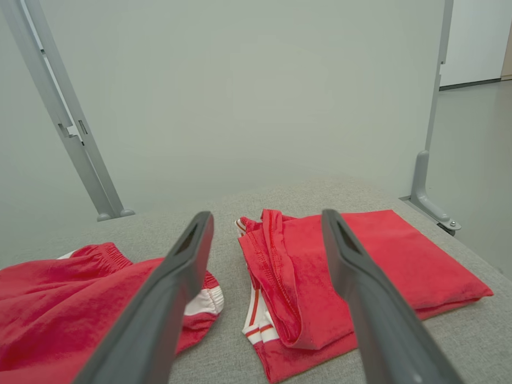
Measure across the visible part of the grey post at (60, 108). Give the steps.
Physical size: about 8.1 cm
Edge pixels: (49, 114), (78, 101)
Apparent size = sqrt((78 - 49)^2 + (114 - 101)^2) = 32 px
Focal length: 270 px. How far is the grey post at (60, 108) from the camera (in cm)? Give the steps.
Distance from the camera = focal length * physical size / apparent size = 270 * 8.1 / 32 = 68.3 cm
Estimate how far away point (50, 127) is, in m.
0.670
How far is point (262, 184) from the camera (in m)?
0.827
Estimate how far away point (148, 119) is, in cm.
69.7
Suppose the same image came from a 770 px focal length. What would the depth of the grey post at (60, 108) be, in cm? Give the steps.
Distance from the camera = focal length * physical size / apparent size = 770 * 8.1 / 32 = 194.9 cm
